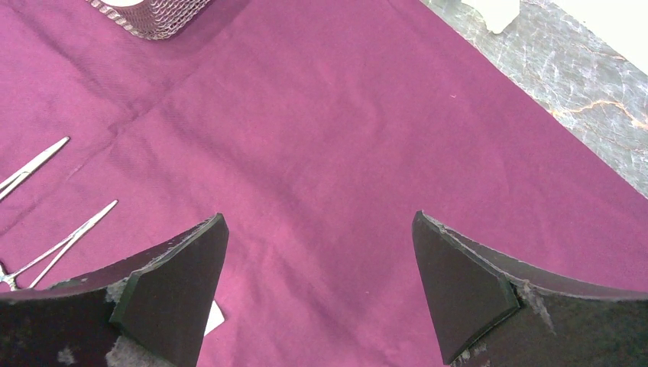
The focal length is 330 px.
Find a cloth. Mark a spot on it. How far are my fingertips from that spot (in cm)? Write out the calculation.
Where the fingertips would meet: at (318, 221), depth ≈ 15.0 cm
Cloth: at (318, 118), depth ≈ 32.2 cm
Forward = object depth − fingertip depth = 32.2 − 15.0 = 17.2 cm
Right of the fingertips ≈ -0.2 cm
Down from the fingertips ≈ -8.2 cm
Total distance = √(forward² + right² + down²) = √(17.2² + (-0.2)² + (-8.2)²) = 19.1 cm
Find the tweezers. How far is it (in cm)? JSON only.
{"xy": [30, 168], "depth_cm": 28.4}
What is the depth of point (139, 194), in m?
0.29
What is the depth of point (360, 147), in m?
0.32
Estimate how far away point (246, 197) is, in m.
0.30
